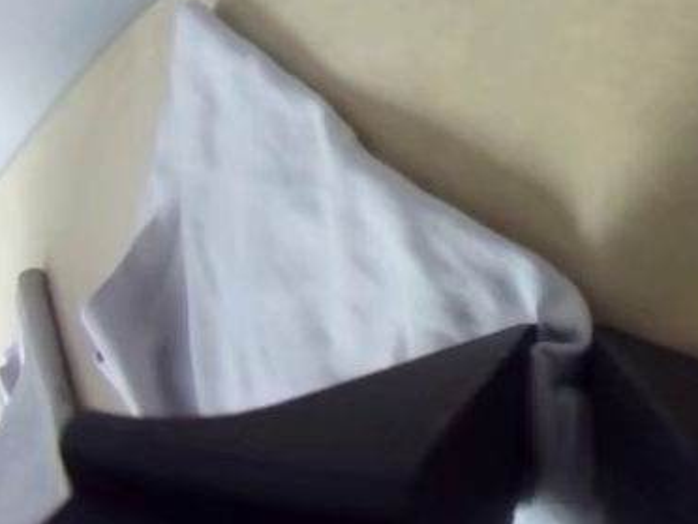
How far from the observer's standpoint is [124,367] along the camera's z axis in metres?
0.202

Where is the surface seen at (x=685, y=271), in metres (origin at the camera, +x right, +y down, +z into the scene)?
(0.054, 0.002, 0.094)

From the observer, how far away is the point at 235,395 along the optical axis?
17.5cm

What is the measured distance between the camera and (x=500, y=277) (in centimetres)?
11.2

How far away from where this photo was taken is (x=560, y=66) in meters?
0.109

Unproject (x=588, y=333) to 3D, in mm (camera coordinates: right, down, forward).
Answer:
(38, 12, 100)

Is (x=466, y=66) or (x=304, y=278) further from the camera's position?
(x=304, y=278)

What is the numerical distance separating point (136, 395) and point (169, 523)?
16.5cm

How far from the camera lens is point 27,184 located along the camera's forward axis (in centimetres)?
38.1

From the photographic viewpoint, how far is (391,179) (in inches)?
5.23

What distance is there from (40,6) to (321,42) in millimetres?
188

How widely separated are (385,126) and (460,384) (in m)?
0.081

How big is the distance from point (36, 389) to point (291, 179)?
0.882 ft

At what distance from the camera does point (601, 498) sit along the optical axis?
0.095 m

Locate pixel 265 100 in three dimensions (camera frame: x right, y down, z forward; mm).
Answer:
(-23, -40, 162)

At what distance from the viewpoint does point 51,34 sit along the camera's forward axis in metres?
0.290

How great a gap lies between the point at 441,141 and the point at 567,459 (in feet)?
0.220

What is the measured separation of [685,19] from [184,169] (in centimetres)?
14.6

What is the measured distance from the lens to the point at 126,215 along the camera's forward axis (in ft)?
0.820

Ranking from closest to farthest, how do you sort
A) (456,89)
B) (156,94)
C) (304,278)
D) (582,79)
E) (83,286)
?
(582,79)
(456,89)
(304,278)
(156,94)
(83,286)

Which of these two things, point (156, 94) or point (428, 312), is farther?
point (156, 94)

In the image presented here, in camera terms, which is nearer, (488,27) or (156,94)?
(488,27)

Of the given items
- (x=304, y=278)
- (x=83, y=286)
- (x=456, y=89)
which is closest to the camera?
(x=456, y=89)
